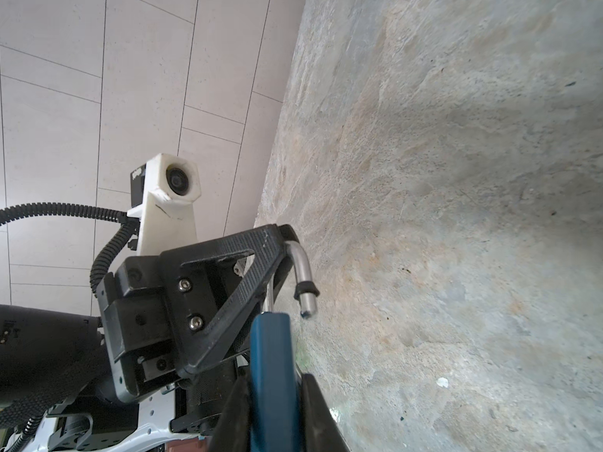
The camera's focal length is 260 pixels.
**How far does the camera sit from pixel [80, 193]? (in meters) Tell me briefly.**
The depth of pixel [80, 193] is 0.436 m.

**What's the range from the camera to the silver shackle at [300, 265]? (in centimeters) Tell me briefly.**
From the lens, the silver shackle at [300, 265] is about 11.6 cm away.

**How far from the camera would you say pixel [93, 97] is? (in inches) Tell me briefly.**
Seen from the camera, pixel [93, 97] lies at a depth of 16.2 in.

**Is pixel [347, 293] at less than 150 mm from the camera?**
Nope

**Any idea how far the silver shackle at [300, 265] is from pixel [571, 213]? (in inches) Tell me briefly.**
The direct distance between the silver shackle at [300, 265] and pixel [571, 213] works out to 6.3 in.

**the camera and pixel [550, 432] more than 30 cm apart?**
Nope

